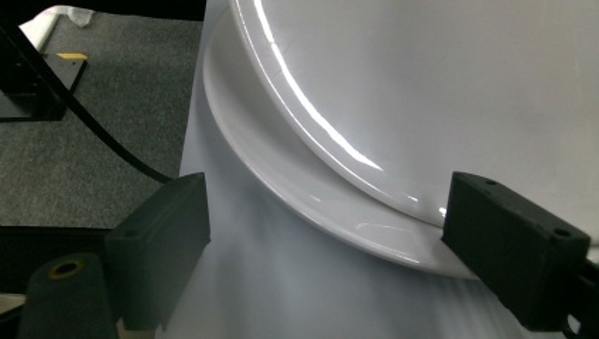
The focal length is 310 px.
Prompt: whats closer to the camera point (417, 274) or point (85, 280)
Response: Point (85, 280)

Prompt: How far away does point (384, 310) sit from the point where this was shot? Round it. Say it as you would aloud.
Response: Ten centimetres

Prompt: From where this photo was taken, how far away is point (294, 312)? Round it. Say it as you would aloud.
Response: Ten centimetres

Prompt: How far do you reckon point (294, 312) is from point (479, 230)? Round it. Say it as you would aloud.
Response: Six centimetres

Prompt: What depth would a depth sensor at the camera report for point (168, 146)? Round it. Say it as you would aloud.
Response: Ninety-four centimetres

Prompt: What is the depth value of point (218, 89)? Round it. Say it as you would aloud.
Response: Thirteen centimetres

Prompt: Measure the straight-line distance from point (417, 274) to point (85, 280). Round it. Say it as you would aloud.
Response: Ten centimetres

